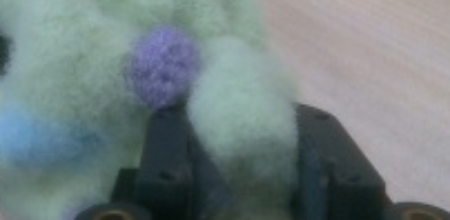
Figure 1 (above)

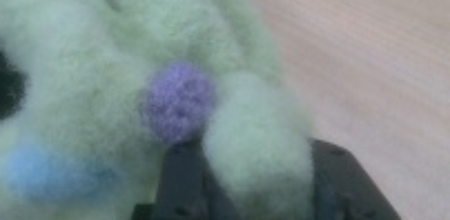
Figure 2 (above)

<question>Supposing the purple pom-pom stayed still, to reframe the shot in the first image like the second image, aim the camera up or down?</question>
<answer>up</answer>
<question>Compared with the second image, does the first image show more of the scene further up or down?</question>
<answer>down</answer>
